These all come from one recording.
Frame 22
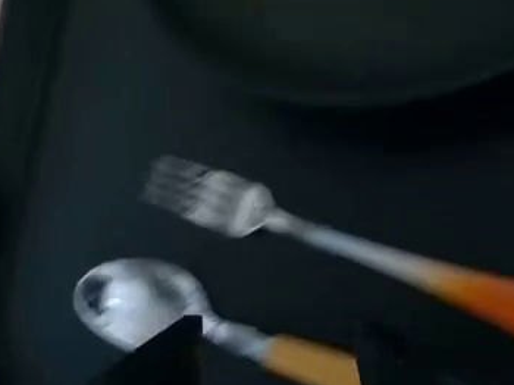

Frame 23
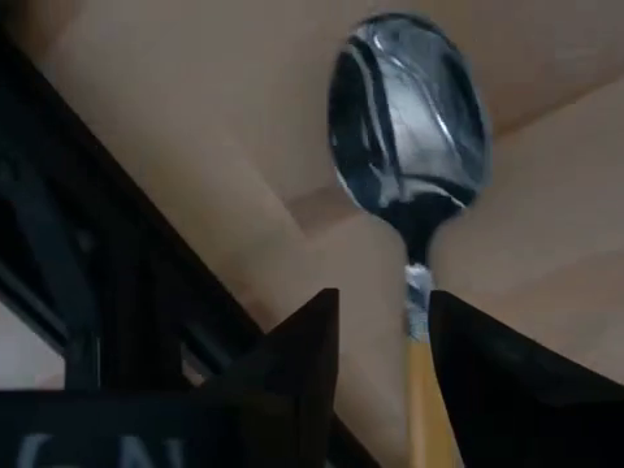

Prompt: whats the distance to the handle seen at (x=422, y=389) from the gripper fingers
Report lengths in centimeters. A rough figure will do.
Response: 6

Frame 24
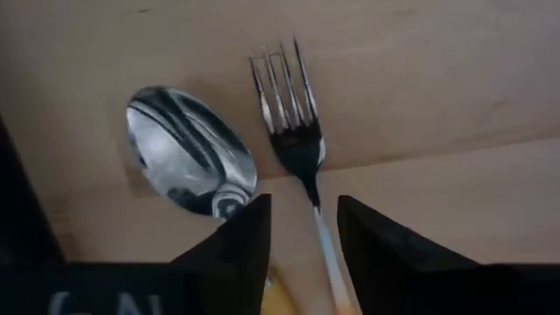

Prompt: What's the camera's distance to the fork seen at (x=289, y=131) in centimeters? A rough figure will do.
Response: 12

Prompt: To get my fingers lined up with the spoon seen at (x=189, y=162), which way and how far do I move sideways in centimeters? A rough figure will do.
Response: left: 5

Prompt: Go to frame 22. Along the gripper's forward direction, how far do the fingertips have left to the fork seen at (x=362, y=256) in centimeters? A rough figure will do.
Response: 7

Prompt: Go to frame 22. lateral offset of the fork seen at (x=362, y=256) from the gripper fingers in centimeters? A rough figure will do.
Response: right: 3

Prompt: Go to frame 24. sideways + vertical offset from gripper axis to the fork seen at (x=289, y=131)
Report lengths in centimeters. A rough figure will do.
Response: left: 1, up: 3

